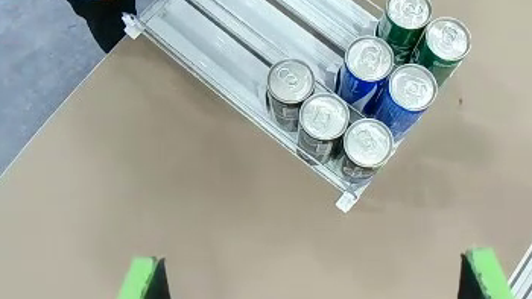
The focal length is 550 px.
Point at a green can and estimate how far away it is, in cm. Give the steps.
Position in the image: (446, 43)
Opposite edges: (425, 34), (461, 61)
Apparent span = √((461 - 425)² + (61 - 34)²) = 45 px
Real span ≈ 4.9 cm
Distance from the camera = focal length × real span / apparent span = 550 × 4.9 / 45 = 59.9 cm
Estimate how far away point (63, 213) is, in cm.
63.3
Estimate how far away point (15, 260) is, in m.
0.61
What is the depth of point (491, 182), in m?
0.68
